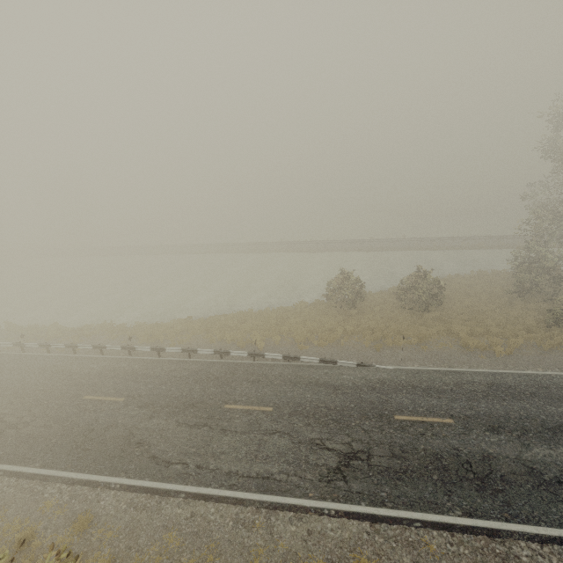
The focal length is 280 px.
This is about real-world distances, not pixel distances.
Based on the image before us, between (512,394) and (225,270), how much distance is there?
31.5m

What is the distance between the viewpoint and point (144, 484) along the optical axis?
9812 millimetres

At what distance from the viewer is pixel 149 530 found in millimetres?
8586

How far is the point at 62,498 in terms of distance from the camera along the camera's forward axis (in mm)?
9688

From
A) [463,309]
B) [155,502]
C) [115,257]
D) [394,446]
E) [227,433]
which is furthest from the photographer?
[115,257]

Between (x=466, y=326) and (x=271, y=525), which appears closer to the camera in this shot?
(x=271, y=525)

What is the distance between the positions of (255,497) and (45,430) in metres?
9.97

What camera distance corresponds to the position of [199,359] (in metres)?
16.9

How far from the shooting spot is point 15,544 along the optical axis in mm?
8180

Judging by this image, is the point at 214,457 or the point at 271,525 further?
the point at 214,457

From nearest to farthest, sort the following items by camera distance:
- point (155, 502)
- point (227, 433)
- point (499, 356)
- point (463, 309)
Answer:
1. point (155, 502)
2. point (227, 433)
3. point (499, 356)
4. point (463, 309)

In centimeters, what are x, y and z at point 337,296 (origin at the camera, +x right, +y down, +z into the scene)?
(439, 114, 2214)

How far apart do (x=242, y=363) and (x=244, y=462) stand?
6198 millimetres

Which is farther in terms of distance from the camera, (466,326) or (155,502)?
(466,326)

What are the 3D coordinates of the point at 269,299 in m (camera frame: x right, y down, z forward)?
(-1.12, 1.70, 26.56)

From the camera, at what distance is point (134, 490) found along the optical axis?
971 cm

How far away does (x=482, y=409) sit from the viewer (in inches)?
464

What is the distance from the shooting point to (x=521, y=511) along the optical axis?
8.28m

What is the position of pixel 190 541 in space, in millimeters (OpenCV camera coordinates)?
(-2671, 7626, 8258)

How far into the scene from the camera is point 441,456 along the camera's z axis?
9953mm

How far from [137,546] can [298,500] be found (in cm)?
487

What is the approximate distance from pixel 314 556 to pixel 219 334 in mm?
13004
